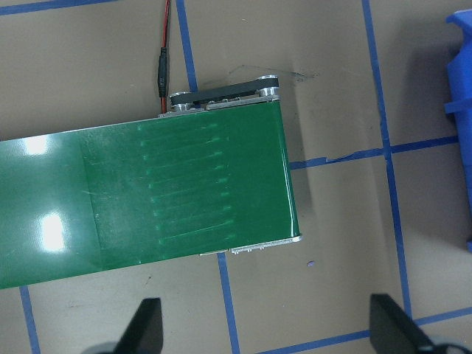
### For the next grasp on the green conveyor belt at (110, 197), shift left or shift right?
It's left for the green conveyor belt at (110, 197).

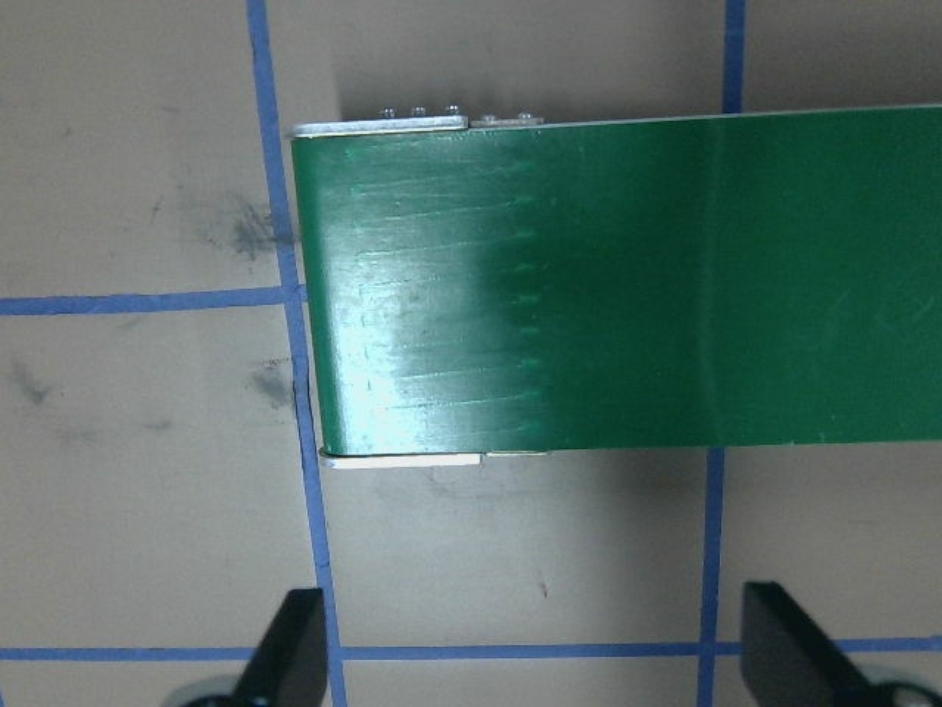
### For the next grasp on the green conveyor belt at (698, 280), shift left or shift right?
It's right for the green conveyor belt at (698, 280).

